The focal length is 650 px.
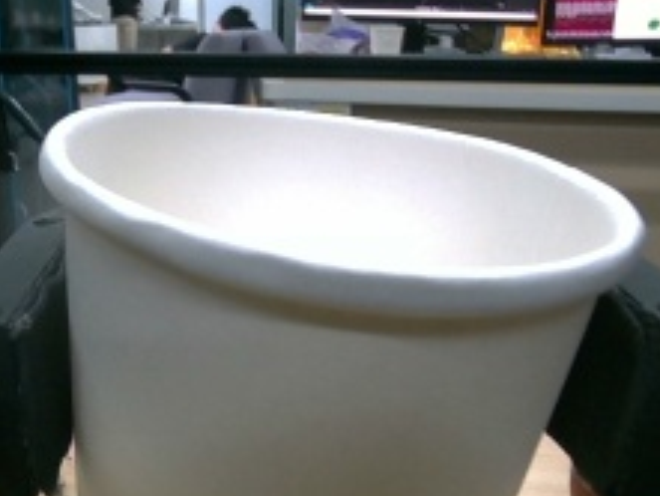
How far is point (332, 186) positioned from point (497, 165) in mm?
35

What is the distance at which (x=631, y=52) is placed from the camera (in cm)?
173.4

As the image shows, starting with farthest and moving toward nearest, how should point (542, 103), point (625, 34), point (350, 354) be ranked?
point (625, 34) > point (542, 103) > point (350, 354)

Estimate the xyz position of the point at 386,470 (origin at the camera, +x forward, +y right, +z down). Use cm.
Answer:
(6.3, 0.5, 2.1)

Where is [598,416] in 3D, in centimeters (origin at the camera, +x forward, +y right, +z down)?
(8.2, 3.1, 2.0)

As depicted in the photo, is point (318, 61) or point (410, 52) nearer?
point (318, 61)

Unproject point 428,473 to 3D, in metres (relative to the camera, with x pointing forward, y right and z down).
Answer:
(0.065, 0.009, 0.021)

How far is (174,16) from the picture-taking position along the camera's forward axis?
476.8 cm

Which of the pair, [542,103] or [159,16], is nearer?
[542,103]

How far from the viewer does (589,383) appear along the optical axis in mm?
84

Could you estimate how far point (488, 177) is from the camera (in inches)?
4.25

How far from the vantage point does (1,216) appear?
1375 millimetres

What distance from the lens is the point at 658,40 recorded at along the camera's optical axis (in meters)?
1.714

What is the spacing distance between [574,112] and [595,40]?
420 millimetres

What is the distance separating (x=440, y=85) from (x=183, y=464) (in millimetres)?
1405

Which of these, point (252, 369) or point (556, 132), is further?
point (556, 132)

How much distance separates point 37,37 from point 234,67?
2.743 feet

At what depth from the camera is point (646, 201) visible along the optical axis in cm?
150.8

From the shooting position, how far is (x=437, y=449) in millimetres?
64

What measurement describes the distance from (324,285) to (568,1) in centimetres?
188.6

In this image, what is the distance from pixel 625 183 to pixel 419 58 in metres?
0.692

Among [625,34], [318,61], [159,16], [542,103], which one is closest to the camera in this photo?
[318,61]

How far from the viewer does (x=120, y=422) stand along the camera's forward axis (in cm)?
6.7
